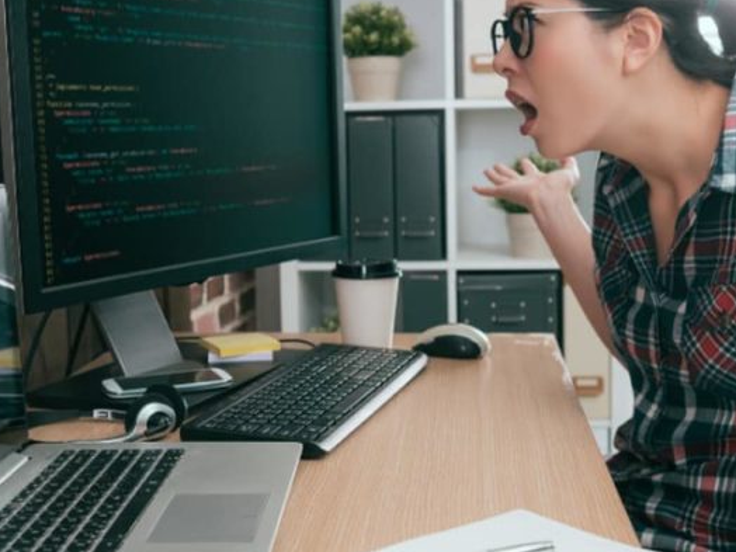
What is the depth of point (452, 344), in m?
1.456
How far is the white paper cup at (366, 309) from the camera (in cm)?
149.5
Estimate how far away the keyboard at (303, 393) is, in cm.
113.2
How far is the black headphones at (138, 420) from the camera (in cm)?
106.9
